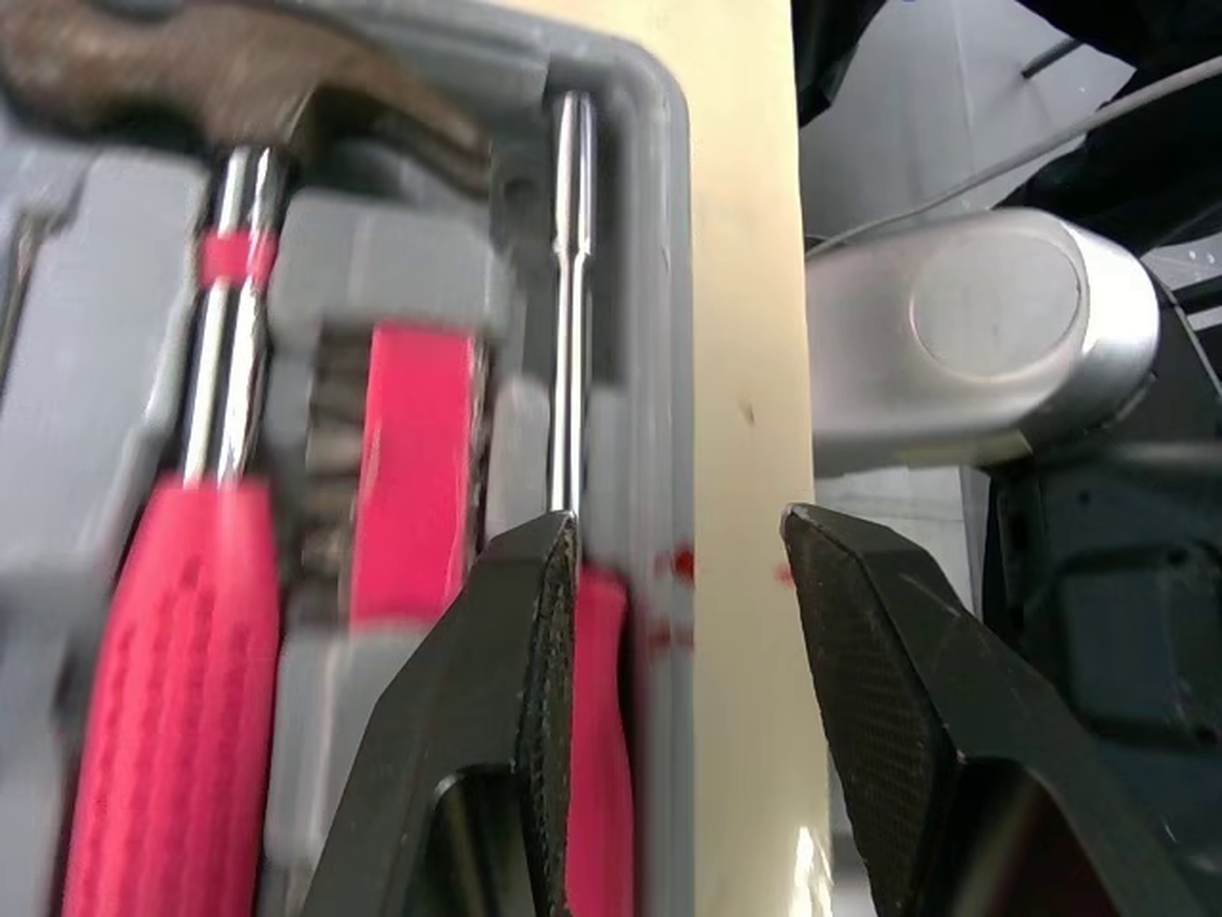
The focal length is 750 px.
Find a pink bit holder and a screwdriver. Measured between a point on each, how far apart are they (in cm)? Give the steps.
Pink bit holder: at (411, 459), depth ≈ 11.3 cm
Screwdriver: at (569, 308), depth ≈ 12.9 cm
Offset in the image plane ≈ 3.5 cm
Depth offset = 12.9 - 11.3 = 1.6 cm
Straight-line distance = sqrt(offset in the image plane^2 + depth offset^2) = sqrt(3.5^2 + 1.6^2) = 3.8 cm
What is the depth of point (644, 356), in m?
0.130
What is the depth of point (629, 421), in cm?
12.7
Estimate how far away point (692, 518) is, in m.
0.122
